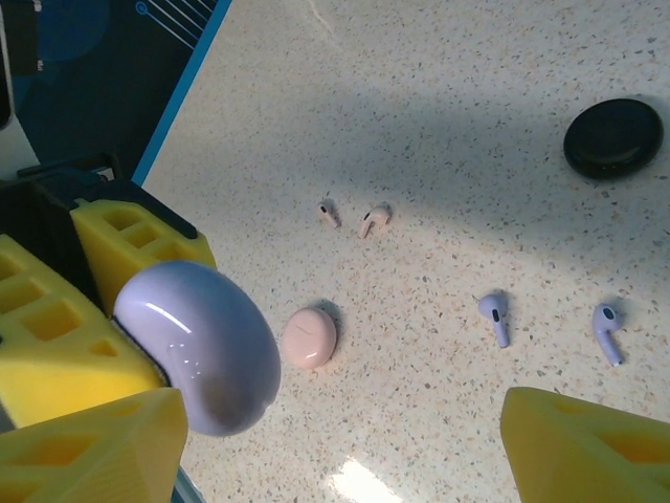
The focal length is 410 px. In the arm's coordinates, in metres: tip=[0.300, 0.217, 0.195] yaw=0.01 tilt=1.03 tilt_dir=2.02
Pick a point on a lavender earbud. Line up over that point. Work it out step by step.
Lavender earbud: at (605, 320)
Going straight down, the gripper lands at: (531, 426)
Gap right in the image: about 0.049 m
Gap up in the image: about 0.050 m
Image right, in the arm's axes = (cos(yaw), sin(yaw)) = (cos(0.01), sin(0.01)) = (1.000, 0.010)
Image up, in the arm's axes = (-sin(yaw), cos(yaw)) = (-0.010, 1.000)
Move = gap right * image right + gap up * image up = 0.049 * (1.000, 0.010) + 0.050 * (-0.010, 1.000) = (0.049, 0.050) m
Target = tip + move = (0.300, 0.217) + (0.049, 0.050) = (0.349, 0.267) m
Distance to move = sqrt(0.049^2 + 0.050^2) = 0.070 m
Lined up before moving (within 0.02 m)? 0.070 >= 0.02, so no
